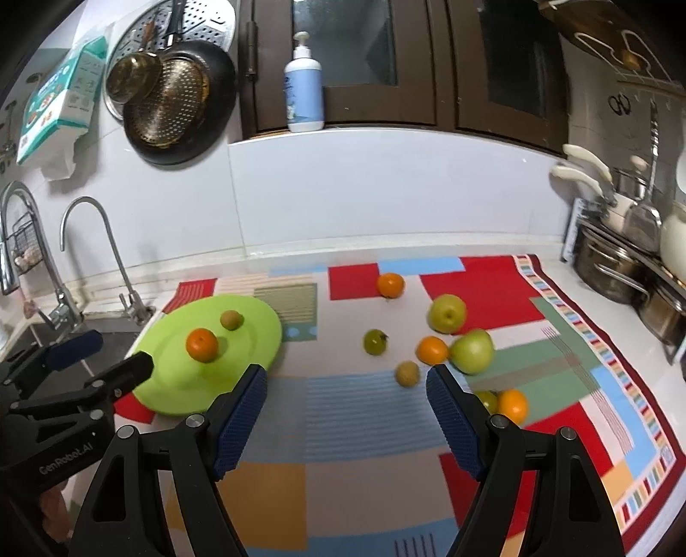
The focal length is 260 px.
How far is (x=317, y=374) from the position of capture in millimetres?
281

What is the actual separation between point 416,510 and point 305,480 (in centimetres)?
9.4

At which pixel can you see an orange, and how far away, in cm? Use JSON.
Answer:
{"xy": [433, 349], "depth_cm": 27.2}

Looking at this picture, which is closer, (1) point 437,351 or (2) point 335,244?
(1) point 437,351

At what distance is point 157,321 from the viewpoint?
344 mm

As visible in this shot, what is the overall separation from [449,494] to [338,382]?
0.162 metres

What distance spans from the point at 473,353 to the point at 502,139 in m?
0.479

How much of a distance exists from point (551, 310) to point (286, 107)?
0.582 metres

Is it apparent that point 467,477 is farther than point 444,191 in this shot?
No

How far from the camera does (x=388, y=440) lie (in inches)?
8.20

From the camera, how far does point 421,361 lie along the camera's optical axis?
0.945 feet

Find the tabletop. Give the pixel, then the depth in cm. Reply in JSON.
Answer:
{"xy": [301, 472], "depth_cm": 18.4}

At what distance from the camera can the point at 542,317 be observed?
13.11 inches

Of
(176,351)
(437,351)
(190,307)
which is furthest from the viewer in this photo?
(190,307)

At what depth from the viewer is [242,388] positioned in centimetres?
9.2

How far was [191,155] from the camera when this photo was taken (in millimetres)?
338

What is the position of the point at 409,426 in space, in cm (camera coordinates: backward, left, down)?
(-21.9, -5.8, 12.3)

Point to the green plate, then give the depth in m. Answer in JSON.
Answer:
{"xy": [258, 330], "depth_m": 0.329}

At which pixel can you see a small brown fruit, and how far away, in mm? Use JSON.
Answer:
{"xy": [407, 373], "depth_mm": 251}

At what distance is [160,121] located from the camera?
269 mm

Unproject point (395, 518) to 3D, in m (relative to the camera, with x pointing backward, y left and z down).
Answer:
(-0.145, -0.037, 0.171)
